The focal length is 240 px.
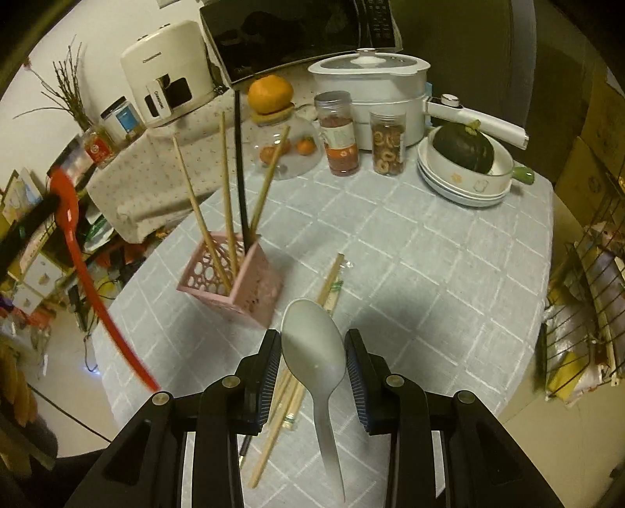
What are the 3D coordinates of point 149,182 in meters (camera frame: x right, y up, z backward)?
(-0.501, 0.281, -0.568)

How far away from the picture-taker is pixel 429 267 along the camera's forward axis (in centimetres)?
28.6

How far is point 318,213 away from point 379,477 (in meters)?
0.37

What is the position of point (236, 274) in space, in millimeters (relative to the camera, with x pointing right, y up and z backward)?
(-85, 0, -254)

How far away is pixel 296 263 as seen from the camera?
13.07 inches

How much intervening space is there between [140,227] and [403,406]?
2.930 ft

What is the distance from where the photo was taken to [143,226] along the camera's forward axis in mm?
663

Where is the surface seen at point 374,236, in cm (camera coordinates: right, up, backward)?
(8.5, 5.3, -32.7)

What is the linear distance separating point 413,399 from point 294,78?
2.275ft

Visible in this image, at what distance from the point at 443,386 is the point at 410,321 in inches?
3.40

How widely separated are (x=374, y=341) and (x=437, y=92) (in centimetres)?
82.0

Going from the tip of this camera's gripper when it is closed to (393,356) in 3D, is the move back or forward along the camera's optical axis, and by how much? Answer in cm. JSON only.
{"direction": "forward", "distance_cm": 11.5}

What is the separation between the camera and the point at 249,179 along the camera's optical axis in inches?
18.18

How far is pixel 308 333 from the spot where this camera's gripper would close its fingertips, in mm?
14

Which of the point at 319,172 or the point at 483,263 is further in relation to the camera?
the point at 319,172

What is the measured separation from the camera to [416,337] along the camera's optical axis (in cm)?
24.9

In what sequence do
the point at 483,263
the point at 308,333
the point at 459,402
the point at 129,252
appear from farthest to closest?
1. the point at 129,252
2. the point at 483,263
3. the point at 308,333
4. the point at 459,402

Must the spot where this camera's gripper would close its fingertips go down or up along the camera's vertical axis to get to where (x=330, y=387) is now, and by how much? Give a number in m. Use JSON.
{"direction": "down", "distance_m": 0.022}

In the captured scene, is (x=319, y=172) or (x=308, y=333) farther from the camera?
(x=319, y=172)

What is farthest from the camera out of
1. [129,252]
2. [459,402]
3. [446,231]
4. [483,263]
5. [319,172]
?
[129,252]

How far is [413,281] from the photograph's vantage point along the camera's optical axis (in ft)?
0.93

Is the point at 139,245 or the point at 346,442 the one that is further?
the point at 139,245

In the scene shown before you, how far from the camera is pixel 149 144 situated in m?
0.49

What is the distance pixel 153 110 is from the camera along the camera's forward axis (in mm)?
424

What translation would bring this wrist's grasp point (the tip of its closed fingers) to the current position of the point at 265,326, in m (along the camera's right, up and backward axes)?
(-0.060, -0.028, -0.157)

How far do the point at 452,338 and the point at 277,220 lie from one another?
0.31 meters

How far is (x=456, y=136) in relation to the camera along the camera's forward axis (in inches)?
10.26
